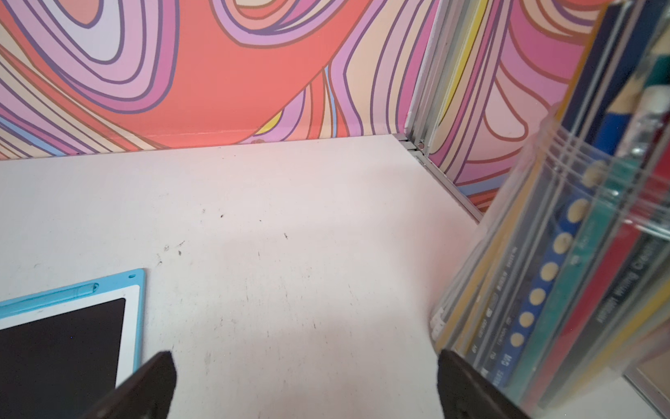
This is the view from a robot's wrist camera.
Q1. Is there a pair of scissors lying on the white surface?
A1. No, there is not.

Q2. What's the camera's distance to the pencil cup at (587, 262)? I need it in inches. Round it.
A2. 5

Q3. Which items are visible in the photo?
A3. The photo shows a clear cup of pencils, a blue-and-white tablet with a dark screen, a white tabletop, colourful swirl-patterned panels and the dark tips of a gripper.

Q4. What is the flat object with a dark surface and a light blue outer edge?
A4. A writing tablet

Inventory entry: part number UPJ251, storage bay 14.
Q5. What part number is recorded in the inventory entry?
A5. The recorded part number is UPJ251.

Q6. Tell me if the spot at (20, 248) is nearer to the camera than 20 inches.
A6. Yes

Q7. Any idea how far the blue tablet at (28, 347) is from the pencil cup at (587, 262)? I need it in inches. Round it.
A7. 12

